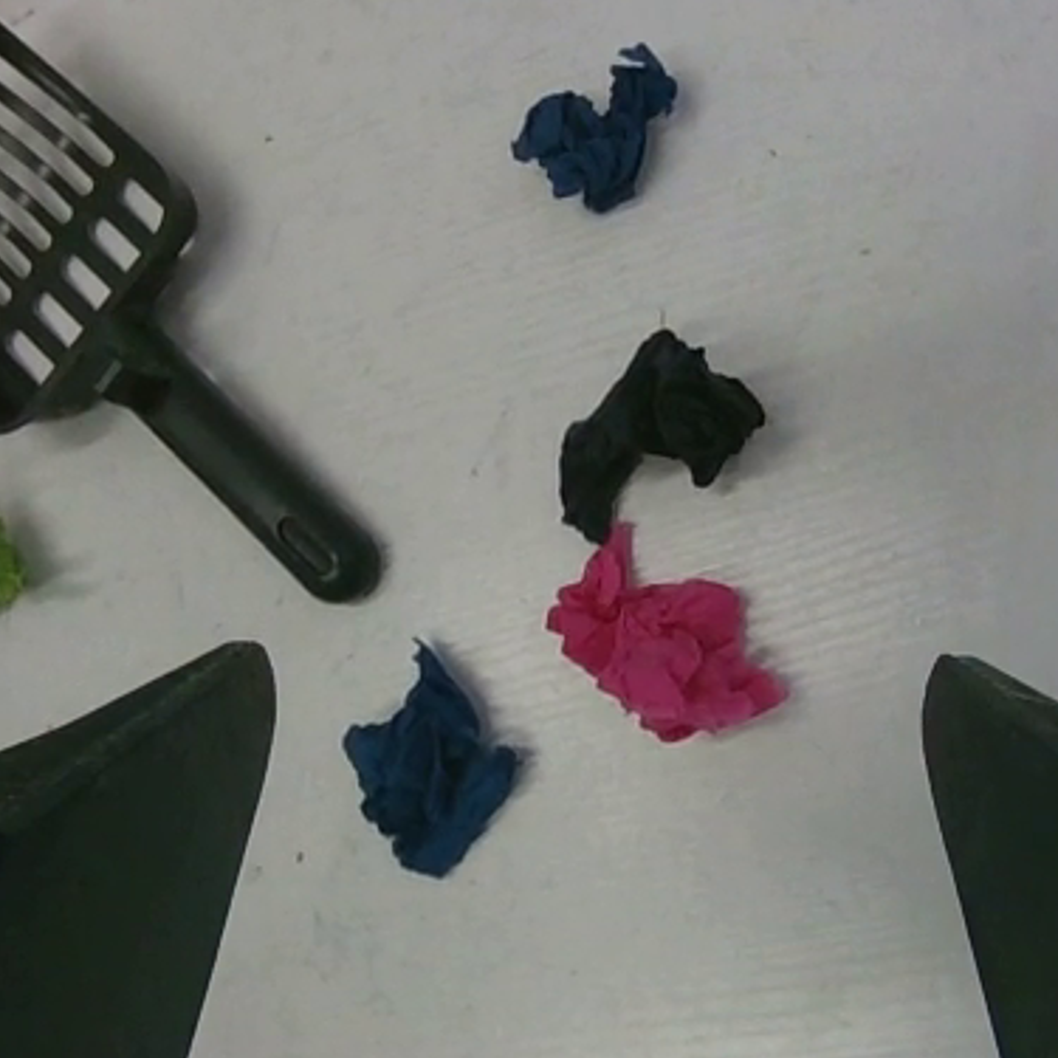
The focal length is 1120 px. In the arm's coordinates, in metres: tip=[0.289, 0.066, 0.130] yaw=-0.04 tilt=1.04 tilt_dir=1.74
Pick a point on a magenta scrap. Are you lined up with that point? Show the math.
Magenta scrap: pixel (664, 650)
Going straight down, the gripper lands at: (778, 678)
Offset right in the picture: about -0.023 m
Offset up in the picture: about 0.007 m
Picture right, in the arm's axes = (cos(yaw), sin(yaw)) = (cos(-0.04), sin(-0.04)) = (0.999, -0.040)
Picture up, in the arm's axes = (-sin(yaw), cos(yaw)) = (0.040, 0.999)
Move = offset right * picture right + offset up * picture up = -0.023 * (0.999, -0.040) + 0.007 * (0.040, 0.999) = (-0.023, 0.008) m
Target = tip + move = (0.289, 0.066) + (-0.023, 0.008) = (0.266, 0.074) m
Length of the move = sqrt((-0.023)^2 + 0.008^2) = 0.024 m
Lined up (within 0.02 m)? 0.024 >= 0.02, so no
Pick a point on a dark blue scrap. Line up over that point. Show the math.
Dark blue scrap: pixel (430, 760)
Going straight down, the gripper lands at: (778, 678)
Offset right in the picture: about -0.088 m
Offset up in the picture: about -0.021 m
Picture right, in the arm's axes = (cos(yaw), sin(yaw)) = (cos(-0.04), sin(-0.04)) = (0.999, -0.040)
Picture up, in the arm's axes = (-sin(yaw), cos(yaw)) = (0.040, 0.999)
Move = offset right * picture right + offset up * picture up = -0.088 * (0.999, -0.040) + (-0.021) * (0.040, 0.999) = (-0.089, -0.017) m
Target = tip + move = (0.289, 0.066) + (-0.089, -0.017) = (0.200, 0.049) m
Length of the move = sqrt((-0.089)^2 + (-0.017)^2) = 0.091 m
Lined up to begin with (within 0.02 m)? 0.091 >= 0.02, so no
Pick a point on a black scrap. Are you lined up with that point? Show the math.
Black scrap: pixel (661, 427)
Going straight down, the gripper lands at: (778, 678)
Offset right in the picture: about -0.022 m
Offset up in the picture: about 0.059 m
Picture right, in the arm's axes = (cos(yaw), sin(yaw)) = (cos(-0.04), sin(-0.04)) = (0.999, -0.040)
Picture up, in the arm's axes = (-sin(yaw), cos(yaw)) = (0.040, 0.999)
Move = offset right * picture right + offset up * picture up = -0.022 * (0.999, -0.040) + 0.059 * (0.040, 0.999) = (-0.020, 0.060) m
Target = tip + move = (0.289, 0.066) + (-0.020, 0.060) = (0.269, 0.126) m
Length of the move = sqrt((-0.020)^2 + 0.060^2) = 0.063 m
Lined up (within 0.02 m)? 0.063 >= 0.02, so no
